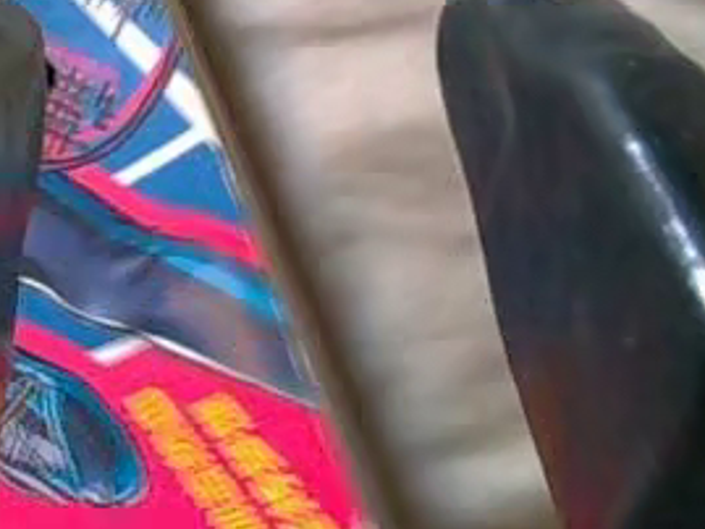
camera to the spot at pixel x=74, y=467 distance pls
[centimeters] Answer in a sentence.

The spot at pixel x=74, y=467 is at a depth of 16.2cm.

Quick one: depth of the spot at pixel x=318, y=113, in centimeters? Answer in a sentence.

The distance between the lens and the spot at pixel x=318, y=113 is 17.4cm.

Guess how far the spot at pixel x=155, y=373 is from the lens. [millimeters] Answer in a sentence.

The camera is separated from the spot at pixel x=155, y=373 by 163mm.

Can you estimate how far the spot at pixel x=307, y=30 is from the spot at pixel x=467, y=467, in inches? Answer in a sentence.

The direct distance between the spot at pixel x=467, y=467 and the spot at pixel x=307, y=30 works out to 3.0in.

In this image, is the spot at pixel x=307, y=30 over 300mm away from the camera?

No

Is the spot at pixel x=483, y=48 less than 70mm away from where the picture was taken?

No

